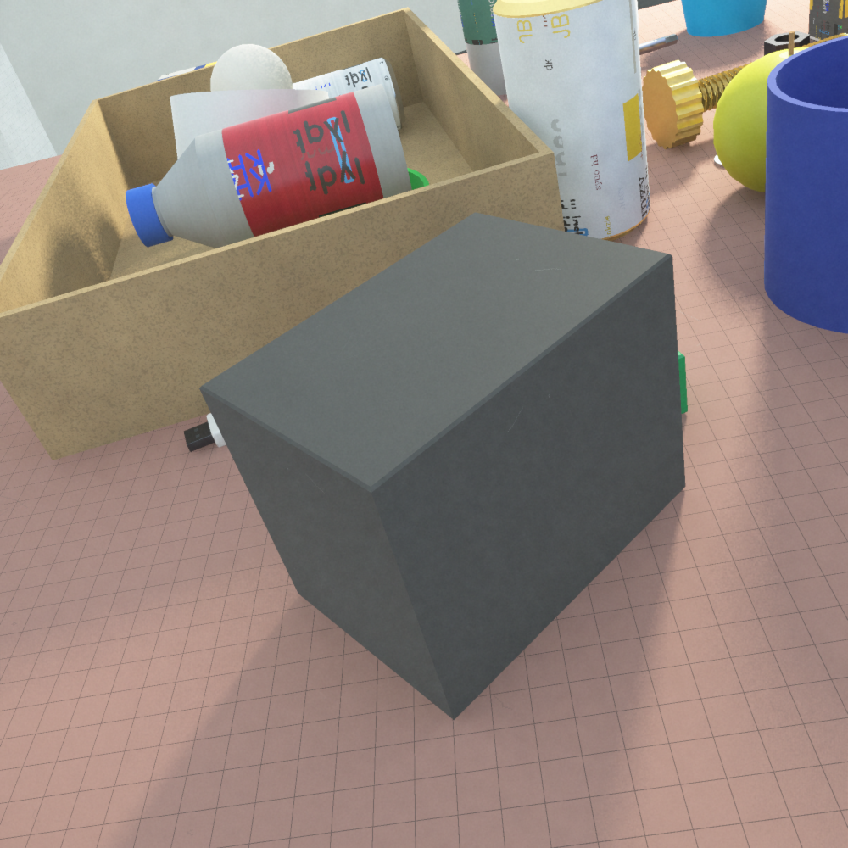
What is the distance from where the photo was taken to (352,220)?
357 mm

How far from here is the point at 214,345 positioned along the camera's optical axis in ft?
1.243

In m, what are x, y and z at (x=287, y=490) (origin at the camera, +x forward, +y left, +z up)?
(0.231, 0.038, -0.018)

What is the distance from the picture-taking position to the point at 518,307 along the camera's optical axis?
231mm

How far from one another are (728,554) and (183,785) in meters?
0.178

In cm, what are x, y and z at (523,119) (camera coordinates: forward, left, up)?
(41.2, -4.9, 15.0)

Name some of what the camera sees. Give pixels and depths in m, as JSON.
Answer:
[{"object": "bottle", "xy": [276, 173], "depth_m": 0.408}]

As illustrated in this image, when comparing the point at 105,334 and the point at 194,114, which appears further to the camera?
the point at 194,114

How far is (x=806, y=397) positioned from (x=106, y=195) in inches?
19.53

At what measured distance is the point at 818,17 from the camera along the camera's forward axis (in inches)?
23.41

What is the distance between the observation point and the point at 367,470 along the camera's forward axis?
7.49 inches

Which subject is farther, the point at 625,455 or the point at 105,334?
the point at 105,334

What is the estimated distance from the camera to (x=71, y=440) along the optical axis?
393 mm

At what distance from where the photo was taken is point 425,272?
26.0cm

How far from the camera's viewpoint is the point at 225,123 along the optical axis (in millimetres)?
468

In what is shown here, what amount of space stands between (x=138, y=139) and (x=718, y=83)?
1.460ft

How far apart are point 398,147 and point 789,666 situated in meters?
0.295

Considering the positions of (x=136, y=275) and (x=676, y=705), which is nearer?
(x=676, y=705)
